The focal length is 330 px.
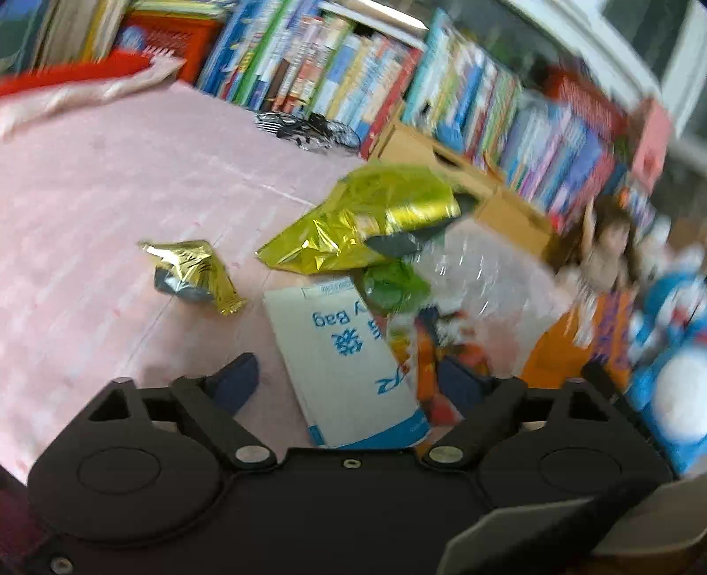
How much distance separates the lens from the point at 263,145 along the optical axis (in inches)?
15.66

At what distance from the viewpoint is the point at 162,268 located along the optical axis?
0.526ft

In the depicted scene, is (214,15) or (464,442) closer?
(464,442)

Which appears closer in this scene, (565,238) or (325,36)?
(325,36)

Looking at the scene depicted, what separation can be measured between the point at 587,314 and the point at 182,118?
49.2 cm

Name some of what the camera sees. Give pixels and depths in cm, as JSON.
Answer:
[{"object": "small crumpled gold wrapper", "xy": [194, 274], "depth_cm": 16.4}, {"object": "large gold foil bag", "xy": [366, 221], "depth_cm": 20.8}, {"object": "green scrap", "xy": [393, 283], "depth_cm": 22.8}]

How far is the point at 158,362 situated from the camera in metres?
0.136

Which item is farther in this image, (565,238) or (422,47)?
(565,238)

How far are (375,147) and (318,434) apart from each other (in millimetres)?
535

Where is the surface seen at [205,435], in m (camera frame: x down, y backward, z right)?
(0.036, -0.064, -0.034)

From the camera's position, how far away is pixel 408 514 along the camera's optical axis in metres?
0.044

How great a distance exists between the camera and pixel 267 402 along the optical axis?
0.496ft

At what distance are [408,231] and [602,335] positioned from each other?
0.164 metres

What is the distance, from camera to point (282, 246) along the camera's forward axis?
227 mm

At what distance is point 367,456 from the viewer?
0.201 feet

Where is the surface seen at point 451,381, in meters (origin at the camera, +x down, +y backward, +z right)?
(0.041, -0.123, 0.040)

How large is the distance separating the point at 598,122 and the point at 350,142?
0.567 metres

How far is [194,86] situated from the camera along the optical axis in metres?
0.491
